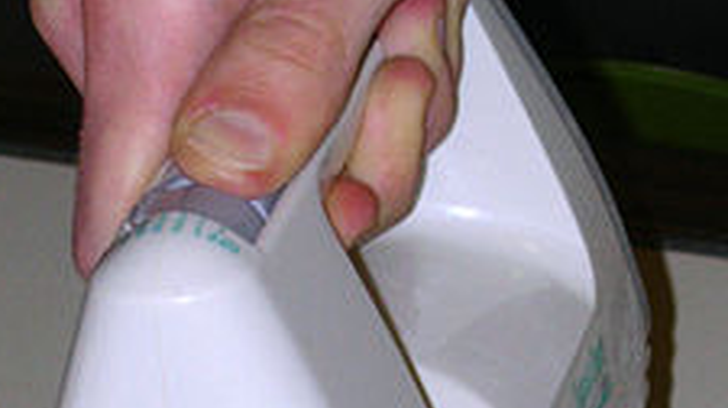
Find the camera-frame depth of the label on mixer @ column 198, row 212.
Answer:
That's 27.3 in.
